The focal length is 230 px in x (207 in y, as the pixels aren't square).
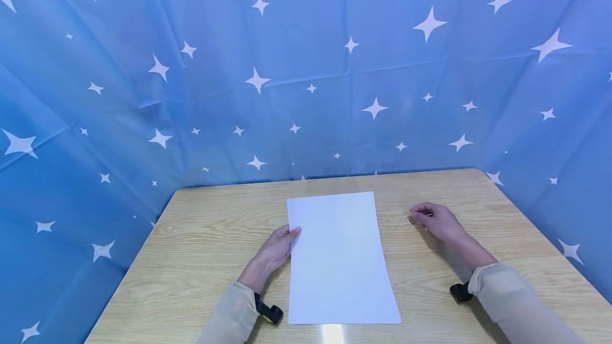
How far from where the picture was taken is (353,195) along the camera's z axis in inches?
21.10

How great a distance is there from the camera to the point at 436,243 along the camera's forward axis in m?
0.527

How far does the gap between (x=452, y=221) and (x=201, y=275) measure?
57.4 cm

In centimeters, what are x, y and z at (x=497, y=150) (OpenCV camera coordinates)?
(55.1, -6.5, 62.8)

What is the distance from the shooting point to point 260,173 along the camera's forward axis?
74.0 cm

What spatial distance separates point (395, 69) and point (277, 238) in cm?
50.4

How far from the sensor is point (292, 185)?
0.739 meters

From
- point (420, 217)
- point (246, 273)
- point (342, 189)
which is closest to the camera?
point (246, 273)

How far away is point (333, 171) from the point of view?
0.724m

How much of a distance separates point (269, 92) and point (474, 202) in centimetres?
62.1

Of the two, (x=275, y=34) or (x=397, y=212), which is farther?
(x=397, y=212)

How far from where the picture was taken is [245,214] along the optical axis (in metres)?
0.655

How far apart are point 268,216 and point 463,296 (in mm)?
470

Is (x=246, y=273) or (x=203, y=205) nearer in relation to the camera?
(x=246, y=273)

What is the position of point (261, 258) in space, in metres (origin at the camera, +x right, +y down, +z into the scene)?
(-0.079, 0.199, 0.468)

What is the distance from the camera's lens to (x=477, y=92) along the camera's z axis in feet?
1.760

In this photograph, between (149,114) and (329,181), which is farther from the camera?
(329,181)

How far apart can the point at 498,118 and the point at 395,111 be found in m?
0.257

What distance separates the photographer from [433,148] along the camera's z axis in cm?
66.0

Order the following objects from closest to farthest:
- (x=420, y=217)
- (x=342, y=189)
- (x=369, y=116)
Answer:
(x=420, y=217), (x=369, y=116), (x=342, y=189)

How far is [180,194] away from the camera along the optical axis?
75.0 cm

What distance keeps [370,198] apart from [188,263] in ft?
1.552

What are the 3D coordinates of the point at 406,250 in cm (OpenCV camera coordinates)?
(24.8, 20.1, 52.3)
